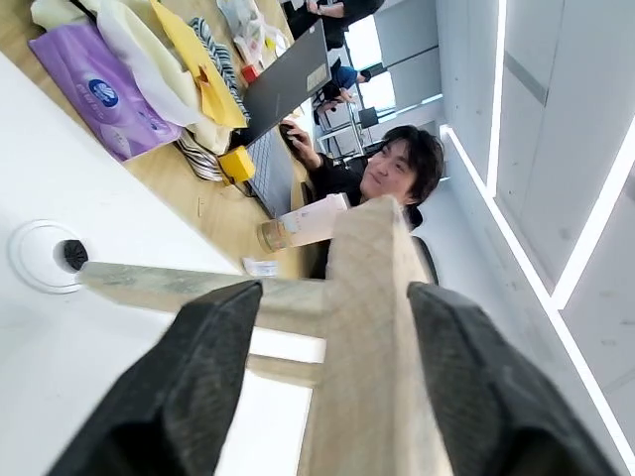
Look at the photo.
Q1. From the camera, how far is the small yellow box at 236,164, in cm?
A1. 49.7 centimetres

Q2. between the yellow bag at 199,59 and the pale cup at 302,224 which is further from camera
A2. the pale cup

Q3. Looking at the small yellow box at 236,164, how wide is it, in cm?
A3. 5.0 centimetres

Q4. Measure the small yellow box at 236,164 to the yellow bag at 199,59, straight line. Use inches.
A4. 5.8 inches

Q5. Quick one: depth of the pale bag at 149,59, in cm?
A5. 30.2 centimetres

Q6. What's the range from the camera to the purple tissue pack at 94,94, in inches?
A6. 11.1 inches

